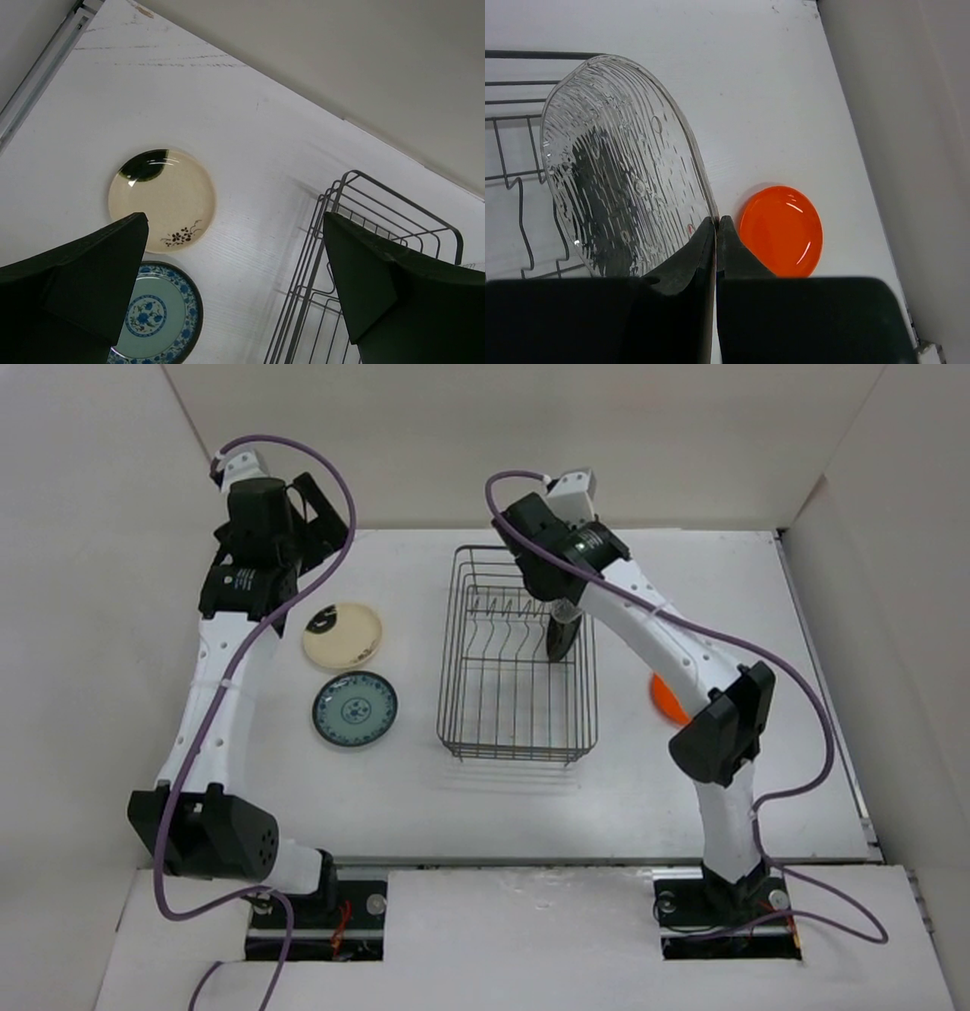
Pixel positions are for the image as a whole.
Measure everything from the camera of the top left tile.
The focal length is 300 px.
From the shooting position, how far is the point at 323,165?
0.552m

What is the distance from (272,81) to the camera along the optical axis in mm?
549

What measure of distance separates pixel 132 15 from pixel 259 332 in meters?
0.540

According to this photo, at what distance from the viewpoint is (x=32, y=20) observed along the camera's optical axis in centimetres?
40.5

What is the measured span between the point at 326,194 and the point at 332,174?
0.043m

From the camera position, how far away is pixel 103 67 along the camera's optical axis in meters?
0.444

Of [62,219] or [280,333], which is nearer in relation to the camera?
[62,219]

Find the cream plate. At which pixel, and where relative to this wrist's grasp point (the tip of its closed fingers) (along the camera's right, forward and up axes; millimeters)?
(170, 201), offset (-103, 289, -6)

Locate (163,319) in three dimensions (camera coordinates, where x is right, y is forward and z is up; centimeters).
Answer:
(-11.1, 40.5, -18.2)

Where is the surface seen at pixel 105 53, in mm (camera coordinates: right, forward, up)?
(-212, 449, 202)

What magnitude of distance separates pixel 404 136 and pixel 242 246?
400 mm

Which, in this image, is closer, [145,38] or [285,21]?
[285,21]

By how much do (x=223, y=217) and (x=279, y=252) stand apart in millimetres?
110

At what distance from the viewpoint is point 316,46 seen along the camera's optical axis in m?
0.462

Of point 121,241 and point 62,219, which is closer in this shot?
point 121,241

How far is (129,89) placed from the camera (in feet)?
1.482

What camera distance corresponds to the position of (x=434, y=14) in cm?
35.8

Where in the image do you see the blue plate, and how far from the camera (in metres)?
(155,314), 0.402 metres

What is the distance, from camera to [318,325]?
19.12 inches
